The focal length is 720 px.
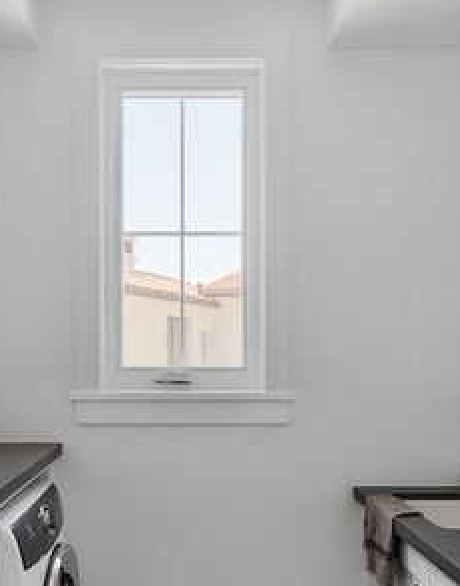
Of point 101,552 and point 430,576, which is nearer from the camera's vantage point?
point 430,576

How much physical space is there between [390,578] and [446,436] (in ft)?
1.96

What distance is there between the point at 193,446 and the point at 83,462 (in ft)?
1.20

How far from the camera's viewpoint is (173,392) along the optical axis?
2.31 meters

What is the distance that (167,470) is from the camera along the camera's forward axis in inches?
90.4

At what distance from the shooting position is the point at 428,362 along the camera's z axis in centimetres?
237

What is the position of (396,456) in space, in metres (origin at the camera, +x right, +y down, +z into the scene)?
(0.54, 0.54, 2.34)

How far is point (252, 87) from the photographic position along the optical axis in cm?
251

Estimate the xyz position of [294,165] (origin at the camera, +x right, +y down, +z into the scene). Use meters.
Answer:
(0.21, -0.41, 2.40)

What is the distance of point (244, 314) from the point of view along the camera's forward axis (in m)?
2.45

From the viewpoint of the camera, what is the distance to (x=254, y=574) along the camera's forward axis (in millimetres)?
2279

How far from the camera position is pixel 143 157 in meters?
2.48

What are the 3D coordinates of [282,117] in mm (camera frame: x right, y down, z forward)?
(165, -562, 2402)

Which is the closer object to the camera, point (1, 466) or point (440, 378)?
point (1, 466)

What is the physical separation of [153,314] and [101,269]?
235mm

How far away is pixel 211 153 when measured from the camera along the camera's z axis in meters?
2.50

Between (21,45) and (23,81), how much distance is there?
0.11 meters

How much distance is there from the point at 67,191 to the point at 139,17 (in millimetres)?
616

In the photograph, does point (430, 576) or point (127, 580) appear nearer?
point (430, 576)

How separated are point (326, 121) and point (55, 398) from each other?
50.0 inches

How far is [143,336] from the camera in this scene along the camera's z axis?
2.43 m
